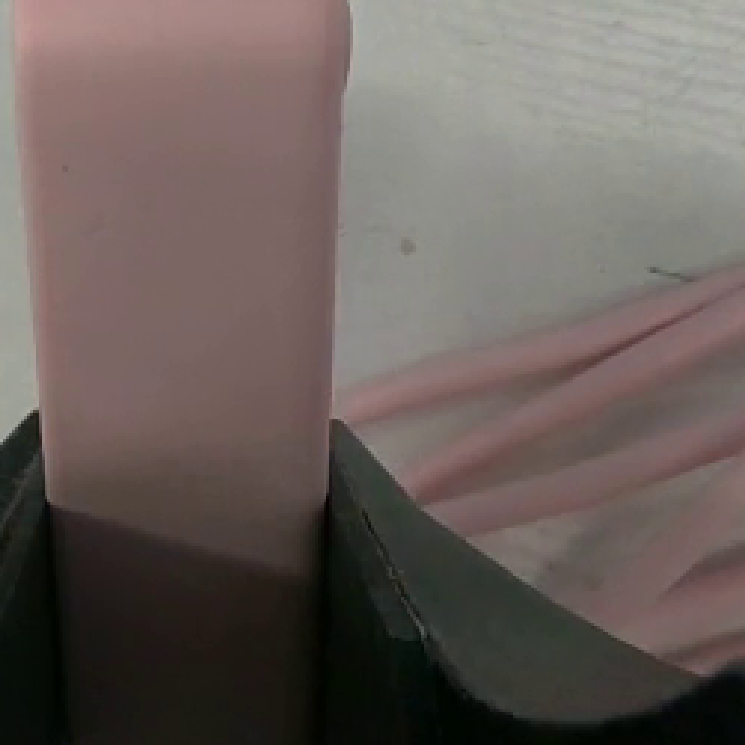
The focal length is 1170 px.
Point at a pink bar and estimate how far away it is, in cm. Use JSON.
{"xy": [185, 46], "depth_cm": 9.3}
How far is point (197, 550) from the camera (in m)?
0.112
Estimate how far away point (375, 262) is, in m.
0.225
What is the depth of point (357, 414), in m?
0.229
